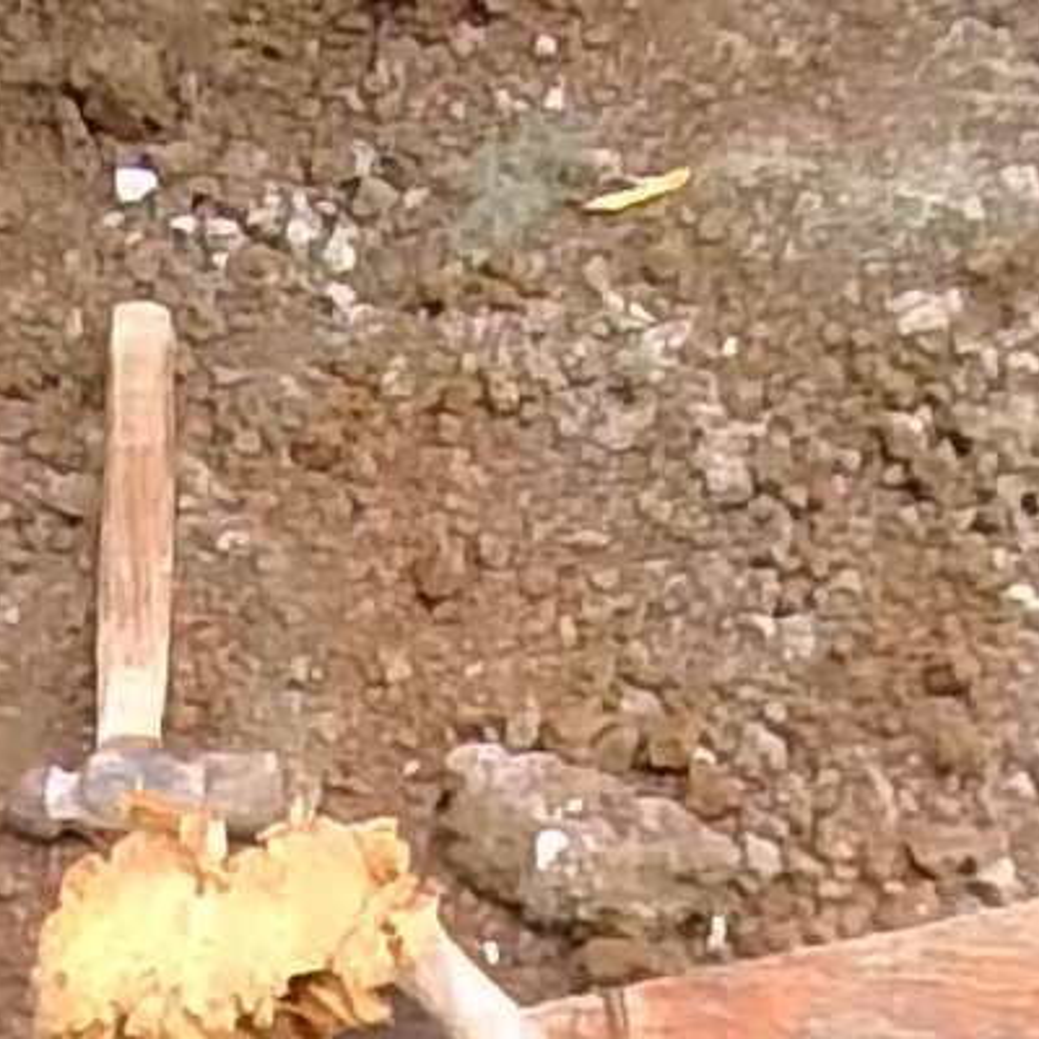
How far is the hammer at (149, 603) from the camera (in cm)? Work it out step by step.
Edges: (112, 310), (122, 825)
True size across the line of sight ≈ 22.8 cm
Size in pixels = √((122 − 112)² + (825 − 310)²) = 515 px
Focal length ≈ 1780 px
Distance = focal length × true size / size in pixels = 1780 × 22.8 / 515 = 78.8 cm
